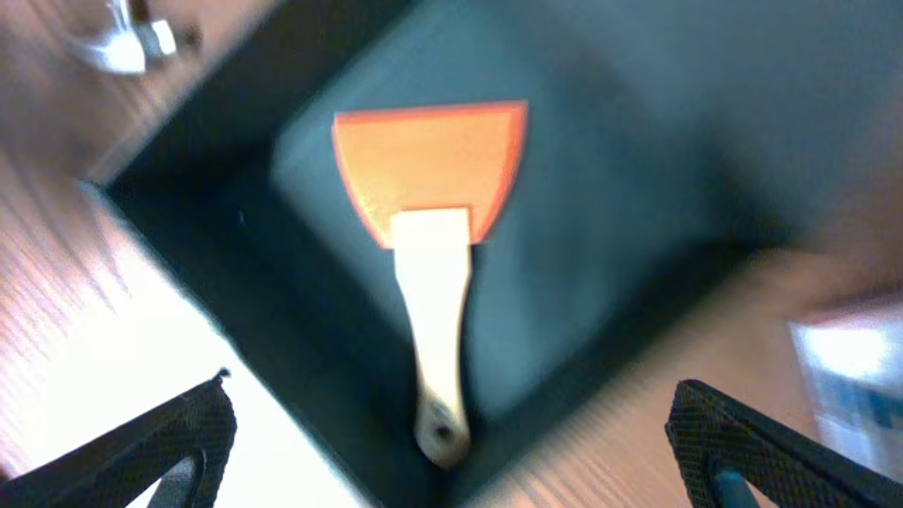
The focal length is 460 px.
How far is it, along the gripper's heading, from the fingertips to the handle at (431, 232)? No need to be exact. ~6 inches
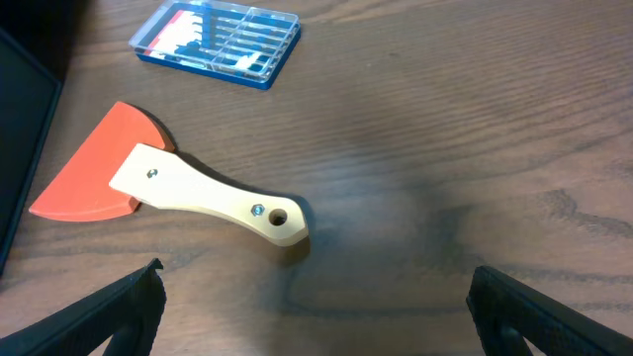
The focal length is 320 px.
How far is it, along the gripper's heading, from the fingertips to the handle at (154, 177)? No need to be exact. ~4 inches
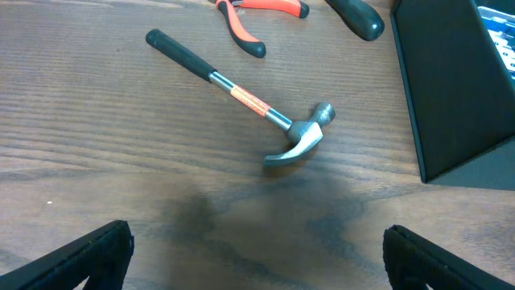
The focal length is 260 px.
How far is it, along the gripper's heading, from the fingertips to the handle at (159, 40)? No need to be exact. ~7 inches
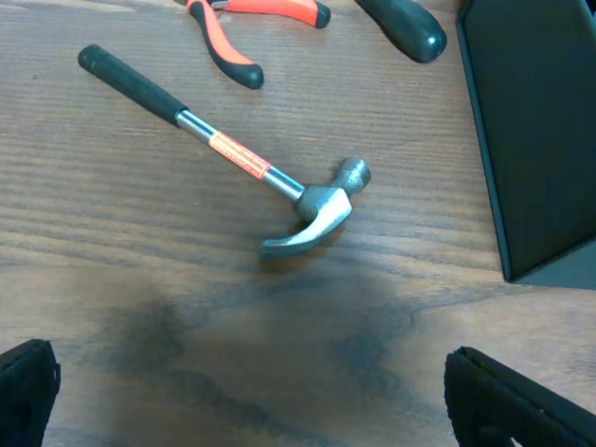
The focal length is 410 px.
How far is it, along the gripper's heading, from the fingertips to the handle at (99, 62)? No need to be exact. ~7 inches
